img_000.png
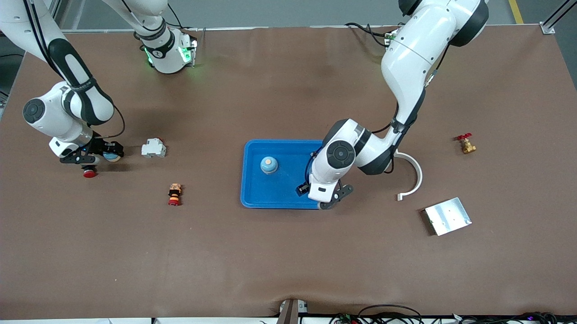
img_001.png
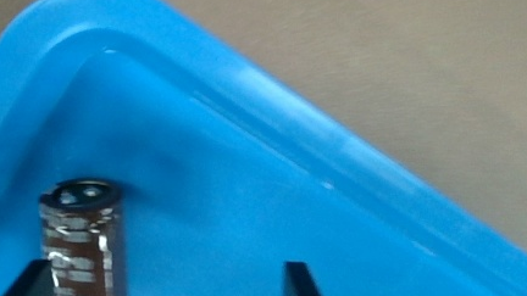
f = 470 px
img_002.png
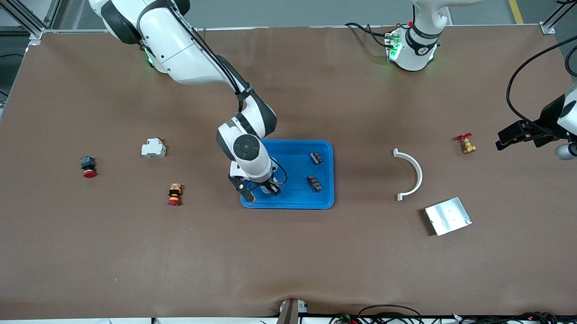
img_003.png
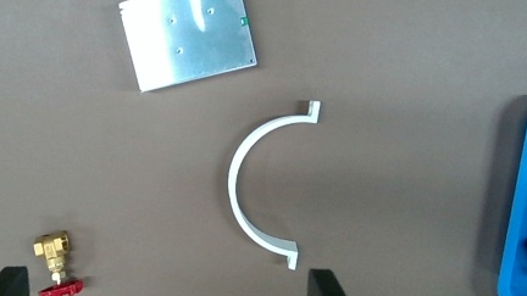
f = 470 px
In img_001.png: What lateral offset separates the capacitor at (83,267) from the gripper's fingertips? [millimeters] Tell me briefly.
28 millimetres left.
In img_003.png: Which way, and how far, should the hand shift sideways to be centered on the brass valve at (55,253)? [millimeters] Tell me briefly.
Something like 157 millimetres left.
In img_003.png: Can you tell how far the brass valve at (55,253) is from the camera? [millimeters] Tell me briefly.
Estimated at 551 millimetres.
